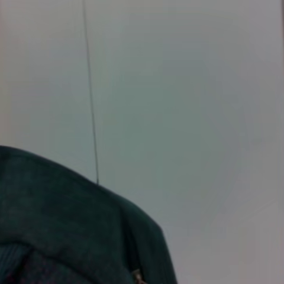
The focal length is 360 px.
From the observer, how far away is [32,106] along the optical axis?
541 millimetres

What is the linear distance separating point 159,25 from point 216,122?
5.45 inches

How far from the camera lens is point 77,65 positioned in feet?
1.637

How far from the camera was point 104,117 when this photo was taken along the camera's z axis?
48.5 centimetres

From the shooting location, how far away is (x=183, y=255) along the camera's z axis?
1.456 feet

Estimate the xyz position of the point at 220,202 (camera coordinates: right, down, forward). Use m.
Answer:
(0.090, 0.069, 0.417)

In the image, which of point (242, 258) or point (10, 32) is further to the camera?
point (10, 32)

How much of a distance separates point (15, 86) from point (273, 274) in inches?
17.28

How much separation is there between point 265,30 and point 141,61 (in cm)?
14.7

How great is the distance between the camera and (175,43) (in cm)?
42.9

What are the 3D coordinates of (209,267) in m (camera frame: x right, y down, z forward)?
(0.080, 0.148, 0.428)

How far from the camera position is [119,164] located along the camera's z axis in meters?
0.480

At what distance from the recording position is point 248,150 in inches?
15.69

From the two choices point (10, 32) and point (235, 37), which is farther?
point (10, 32)

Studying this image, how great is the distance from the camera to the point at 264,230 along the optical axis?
0.398 m

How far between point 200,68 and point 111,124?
5.50 inches

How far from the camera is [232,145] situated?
0.406 m

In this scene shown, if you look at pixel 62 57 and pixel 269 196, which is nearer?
pixel 269 196

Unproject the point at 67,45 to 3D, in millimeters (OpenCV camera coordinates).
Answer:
(-105, -136, 504)

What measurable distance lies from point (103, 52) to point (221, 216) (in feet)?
0.845

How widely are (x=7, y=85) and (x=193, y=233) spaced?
36.2 cm
